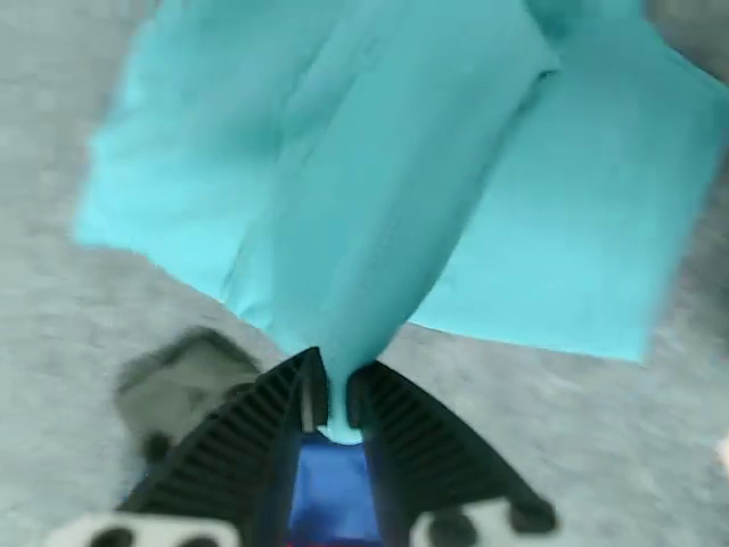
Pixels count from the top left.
Which is closest to the camera between the spot at (x=719, y=270) and the spot at (x=107, y=470)?
Answer: The spot at (x=719, y=270)
Who is nearer to the camera, the spot at (x=297, y=50) or the spot at (x=388, y=476)?
Answer: The spot at (x=388, y=476)
The spot at (x=613, y=351) and the spot at (x=388, y=476): distance, in millimetres?
Answer: 168 millimetres
Say whether the spot at (x=546, y=254) is located less than 400 millimetres from the camera that shot this. True or false?
Answer: True
Next, the distance between the spot at (x=107, y=470) and the spot at (x=297, y=50). Answer in millimetres.
Answer: 256 millimetres
From the camera, how far is the spot at (x=303, y=47), in millimetres?
Answer: 196 millimetres
